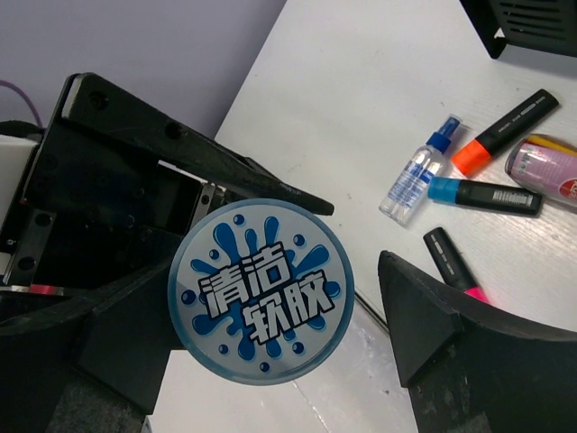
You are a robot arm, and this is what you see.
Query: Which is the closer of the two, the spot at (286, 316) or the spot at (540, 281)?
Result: the spot at (286, 316)
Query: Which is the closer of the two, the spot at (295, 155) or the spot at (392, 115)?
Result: the spot at (392, 115)
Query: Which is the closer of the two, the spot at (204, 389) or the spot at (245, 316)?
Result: the spot at (245, 316)
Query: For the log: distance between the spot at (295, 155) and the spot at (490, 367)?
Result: 52.4 cm
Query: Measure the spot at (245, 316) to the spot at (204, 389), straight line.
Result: 57.4 cm
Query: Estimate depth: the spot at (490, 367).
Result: 6.4 cm
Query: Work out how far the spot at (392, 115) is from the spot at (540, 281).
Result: 25.5 cm
